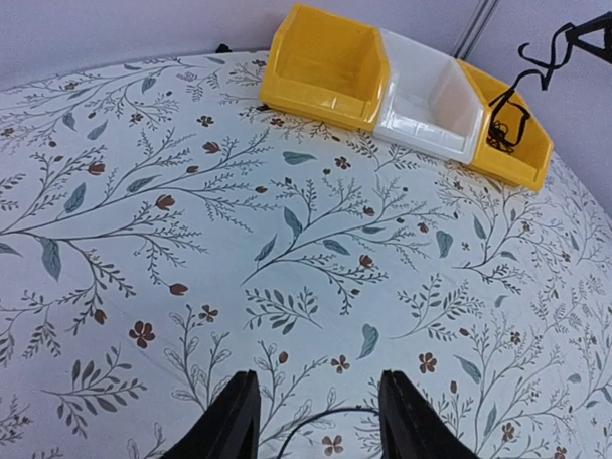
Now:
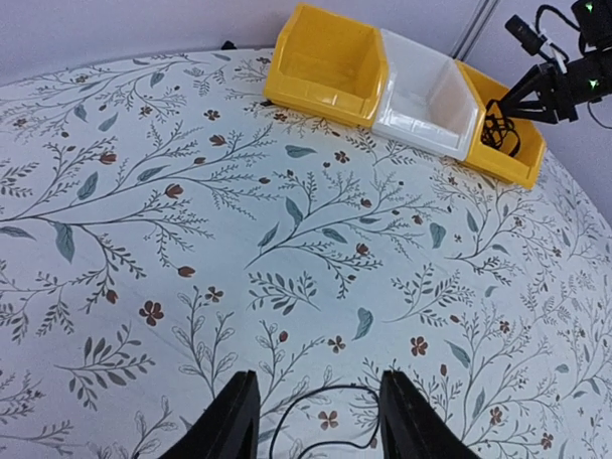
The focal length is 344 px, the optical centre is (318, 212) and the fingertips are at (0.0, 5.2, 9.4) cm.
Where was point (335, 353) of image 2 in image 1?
[339, 374]
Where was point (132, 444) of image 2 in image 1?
out of view
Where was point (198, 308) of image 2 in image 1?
[192, 328]
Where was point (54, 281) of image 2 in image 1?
[41, 300]
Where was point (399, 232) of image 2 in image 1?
[404, 241]
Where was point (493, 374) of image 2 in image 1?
[505, 389]
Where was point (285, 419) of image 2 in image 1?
[287, 445]
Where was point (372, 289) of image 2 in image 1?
[378, 303]
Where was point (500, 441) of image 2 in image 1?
[513, 458]
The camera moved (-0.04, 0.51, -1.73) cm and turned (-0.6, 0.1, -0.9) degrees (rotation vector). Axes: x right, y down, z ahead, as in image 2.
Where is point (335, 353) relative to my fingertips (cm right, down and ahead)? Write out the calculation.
In image 1: (339, 374)
Lens distortion: too large to triangulate
Depth by eye ≈ 22.6 cm
Right of the camera ≈ 1.2 cm
Down from the camera ≈ 9.8 cm
From the fingertips = (right, down, depth) − fingertips = (1.2, 9.8, 22.6) − (0.0, 5.2, 9.4) = (1.2, 4.6, 13.2) cm
Would the fingertips close on that exact spot? no
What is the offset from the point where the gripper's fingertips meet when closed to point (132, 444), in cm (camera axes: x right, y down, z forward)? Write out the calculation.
In image 1: out of view, so can't triangulate
Depth by eye ≈ 14.9 cm
Right of the camera ≈ -10.9 cm
Down from the camera ≈ 13.6 cm
From the fingertips = (right, down, depth) − fingertips = (-10.9, 13.6, 14.9) − (0.0, 5.2, 9.4) = (-10.9, 8.4, 5.5) cm
Would the fingertips close on that exact spot? no
